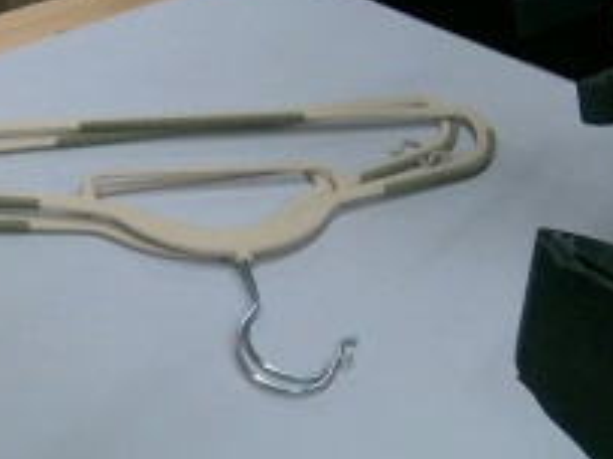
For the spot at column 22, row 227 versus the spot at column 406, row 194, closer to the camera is the spot at column 22, row 227.
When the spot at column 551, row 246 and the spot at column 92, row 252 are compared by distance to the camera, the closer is the spot at column 551, row 246.
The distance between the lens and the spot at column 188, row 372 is 0.286 m.
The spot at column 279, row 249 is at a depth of 0.358 m.
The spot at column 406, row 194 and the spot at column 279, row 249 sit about 0.100 m from each other.
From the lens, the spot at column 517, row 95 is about 0.542 m away.
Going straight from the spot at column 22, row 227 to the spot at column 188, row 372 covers 0.122 m.
